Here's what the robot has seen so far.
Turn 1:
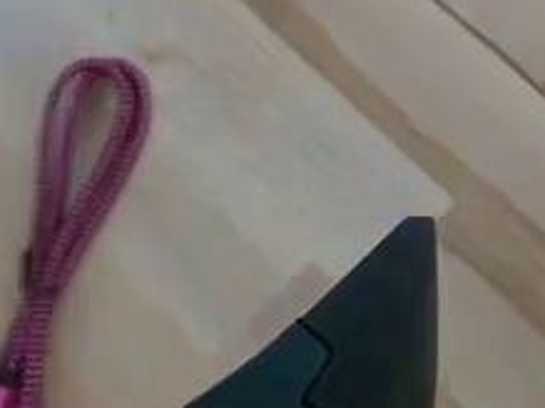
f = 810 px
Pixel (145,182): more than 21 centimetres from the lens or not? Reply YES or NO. YES
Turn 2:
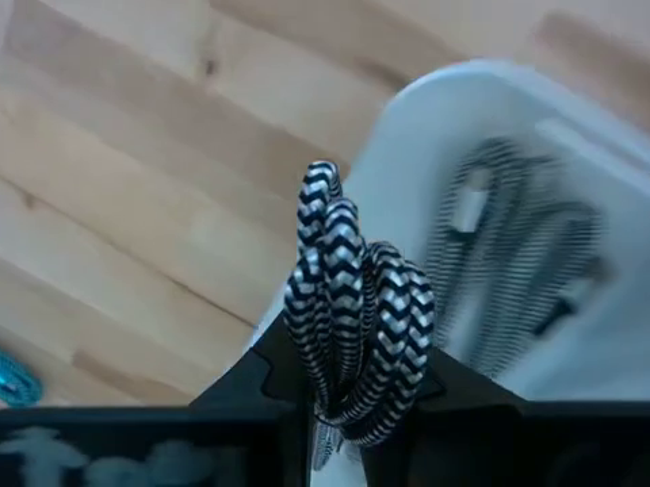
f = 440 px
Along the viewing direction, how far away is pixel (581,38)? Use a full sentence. Pixel (581,38) is at a depth of 17.8 centimetres.
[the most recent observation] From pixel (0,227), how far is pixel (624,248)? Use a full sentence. The estimated distance from pixel (624,248) to pixel (0,227) is 30.5 centimetres.
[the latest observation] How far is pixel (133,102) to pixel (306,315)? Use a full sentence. Between pixel (133,102) and pixel (306,315), the distance is 17.3 centimetres.
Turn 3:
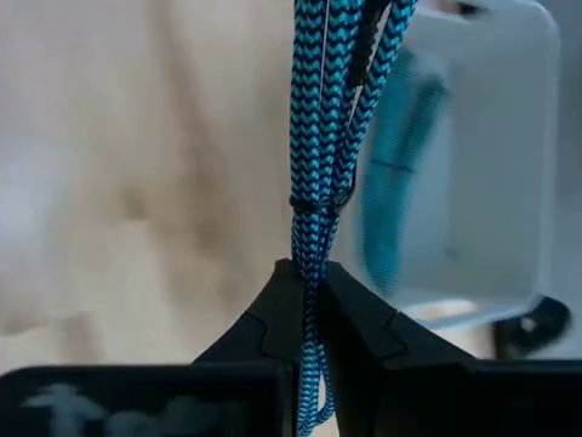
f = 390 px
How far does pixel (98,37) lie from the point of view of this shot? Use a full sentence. The camera's distance to pixel (98,37) comes out to 21.8 centimetres.
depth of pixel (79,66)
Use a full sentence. The picture puts pixel (79,66) at a depth of 21.5 centimetres.
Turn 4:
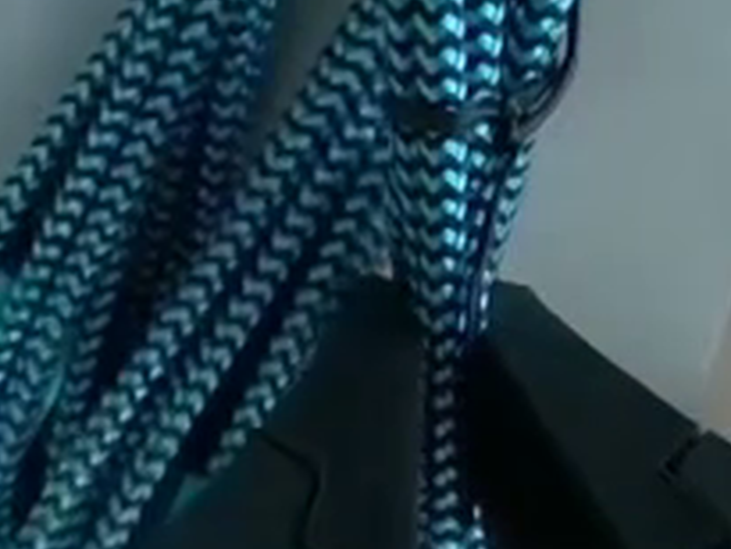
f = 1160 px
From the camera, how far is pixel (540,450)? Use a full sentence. The depth of pixel (540,450) is 7.8 centimetres.
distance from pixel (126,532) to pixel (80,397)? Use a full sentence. Pixel (80,397) lies at a distance from pixel (126,532) of about 1.4 centimetres.
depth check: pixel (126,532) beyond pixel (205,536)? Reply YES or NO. YES
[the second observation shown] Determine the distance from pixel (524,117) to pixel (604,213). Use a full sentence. The real-world distance between pixel (524,117) and pixel (604,213) is approximately 5.2 centimetres.
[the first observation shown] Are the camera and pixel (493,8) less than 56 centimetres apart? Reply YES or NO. YES
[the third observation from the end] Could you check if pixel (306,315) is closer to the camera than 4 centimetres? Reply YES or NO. NO
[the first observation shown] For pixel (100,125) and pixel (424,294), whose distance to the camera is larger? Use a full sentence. Of the pair pixel (100,125) and pixel (424,294), the one farther out is pixel (100,125).
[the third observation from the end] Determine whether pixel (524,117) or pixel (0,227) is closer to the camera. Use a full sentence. Of pixel (0,227) and pixel (524,117), the one nearer the lens is pixel (524,117).
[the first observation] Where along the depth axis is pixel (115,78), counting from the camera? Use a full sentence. In camera coordinates, pixel (115,78) has a depth of 28.4 centimetres.
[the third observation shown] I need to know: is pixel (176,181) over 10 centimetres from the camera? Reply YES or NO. YES
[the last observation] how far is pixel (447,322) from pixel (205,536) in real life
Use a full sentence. In the real scene, pixel (205,536) and pixel (447,322) are separated by 3.8 centimetres, point to point.
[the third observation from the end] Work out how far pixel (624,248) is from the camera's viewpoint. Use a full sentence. Pixel (624,248) is at a depth of 19.2 centimetres.
